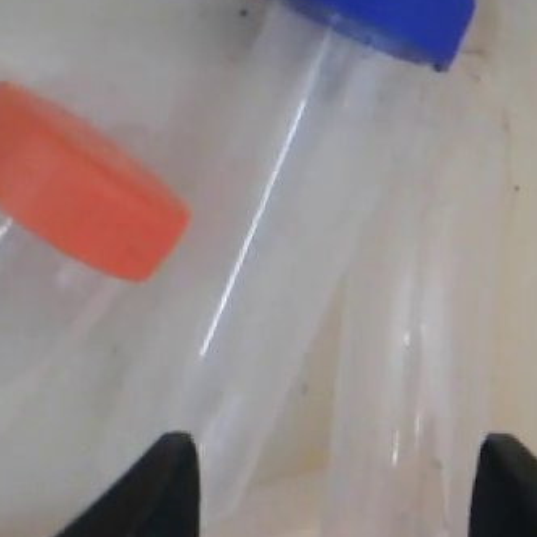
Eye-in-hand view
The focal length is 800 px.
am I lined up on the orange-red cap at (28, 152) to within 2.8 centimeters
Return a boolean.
False
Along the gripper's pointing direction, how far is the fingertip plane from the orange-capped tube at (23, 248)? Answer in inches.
1.1 inches ahead.
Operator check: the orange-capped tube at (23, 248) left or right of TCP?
My answer: left.
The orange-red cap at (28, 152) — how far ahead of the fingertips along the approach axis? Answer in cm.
Approx. 0.6 centimeters.
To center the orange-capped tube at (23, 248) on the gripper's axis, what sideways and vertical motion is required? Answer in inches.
The gripper should go 2.1 inches left and 1.2 inches up.
